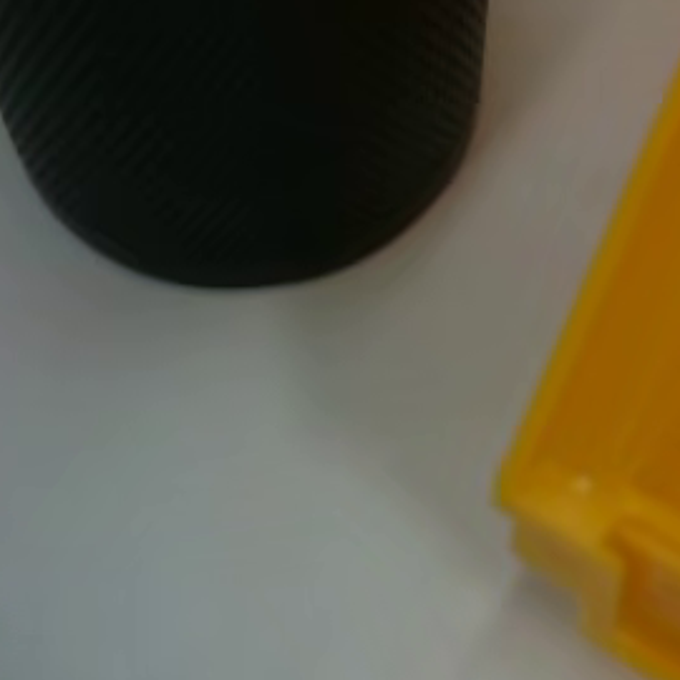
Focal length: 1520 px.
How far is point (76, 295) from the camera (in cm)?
24.4
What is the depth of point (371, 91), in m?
0.209
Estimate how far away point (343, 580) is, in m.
0.228
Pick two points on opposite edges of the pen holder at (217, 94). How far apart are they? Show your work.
Real size ≈ 7.2 cm
Edge pixels: (1, 115), (474, 115)
Size in pixels = 474 - 1 = 473 px
